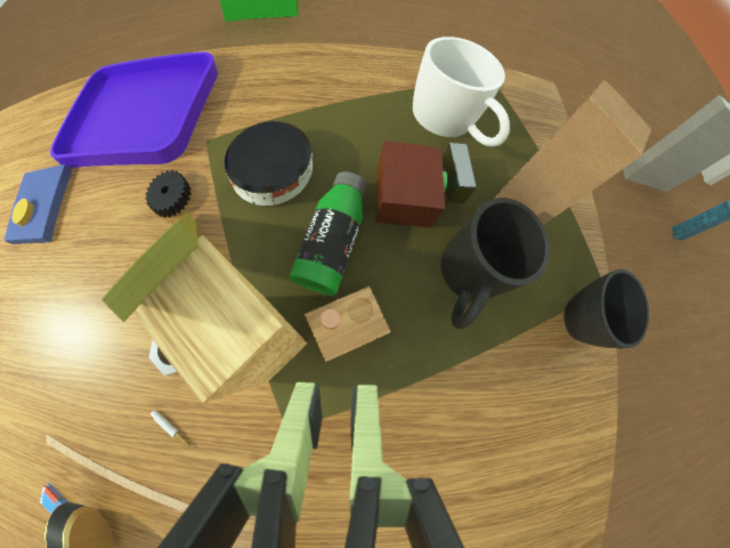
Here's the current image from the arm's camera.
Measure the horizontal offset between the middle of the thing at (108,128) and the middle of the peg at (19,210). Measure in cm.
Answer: 20
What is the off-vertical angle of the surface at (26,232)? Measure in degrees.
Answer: 88
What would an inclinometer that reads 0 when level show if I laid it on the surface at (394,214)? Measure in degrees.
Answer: 90
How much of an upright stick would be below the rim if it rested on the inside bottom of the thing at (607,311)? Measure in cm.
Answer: 7
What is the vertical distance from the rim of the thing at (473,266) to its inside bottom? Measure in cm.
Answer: 8
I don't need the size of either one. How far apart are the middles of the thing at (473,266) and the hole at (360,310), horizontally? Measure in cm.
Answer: 12
